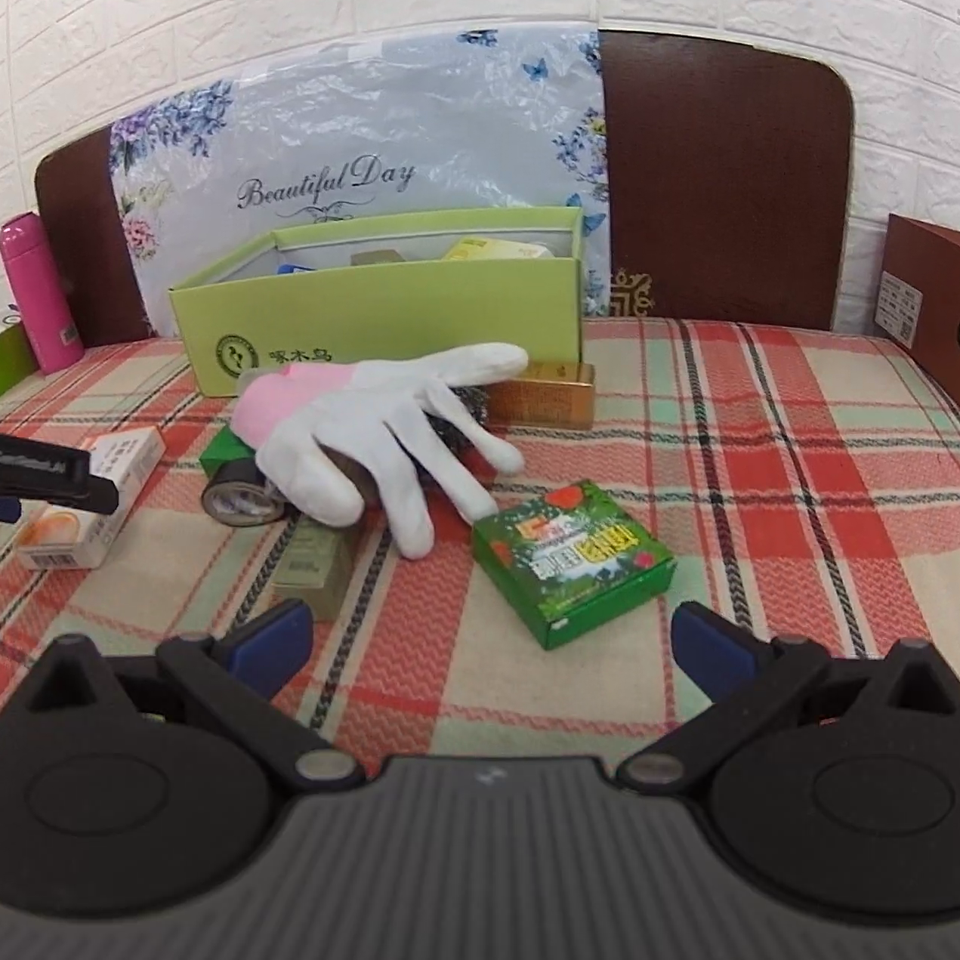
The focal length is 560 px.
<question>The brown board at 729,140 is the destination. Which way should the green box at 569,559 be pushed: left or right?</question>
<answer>right</answer>
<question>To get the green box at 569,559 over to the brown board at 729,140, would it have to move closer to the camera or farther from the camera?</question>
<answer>farther</answer>
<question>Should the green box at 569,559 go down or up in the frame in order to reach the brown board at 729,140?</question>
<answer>up</answer>
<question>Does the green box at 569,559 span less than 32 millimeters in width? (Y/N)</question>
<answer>N</answer>
